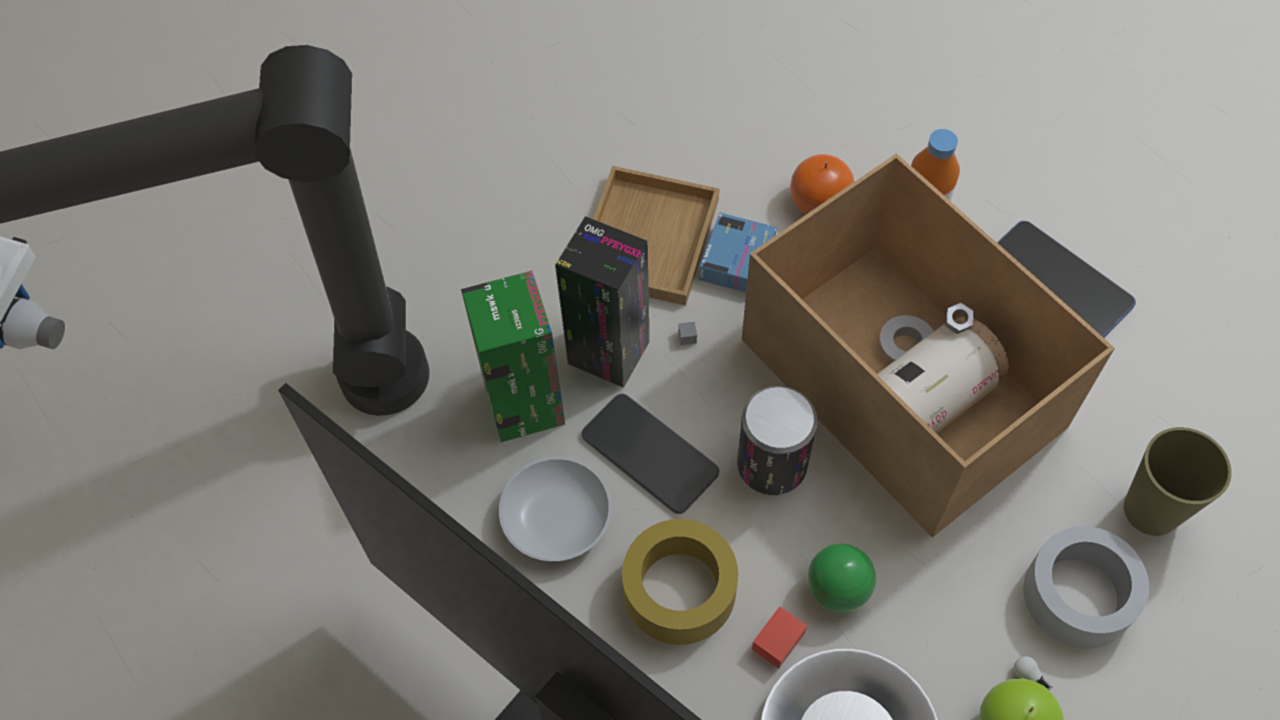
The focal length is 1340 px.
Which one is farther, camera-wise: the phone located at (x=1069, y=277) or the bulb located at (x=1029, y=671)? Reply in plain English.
The phone is the farther one.

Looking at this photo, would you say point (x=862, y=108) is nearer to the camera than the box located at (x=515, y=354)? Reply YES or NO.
NO

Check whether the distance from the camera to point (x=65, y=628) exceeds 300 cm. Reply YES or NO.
NO

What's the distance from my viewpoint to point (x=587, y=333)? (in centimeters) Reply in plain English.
About 138 cm.

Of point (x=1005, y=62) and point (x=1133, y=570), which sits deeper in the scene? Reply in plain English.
Farther: point (x=1005, y=62)

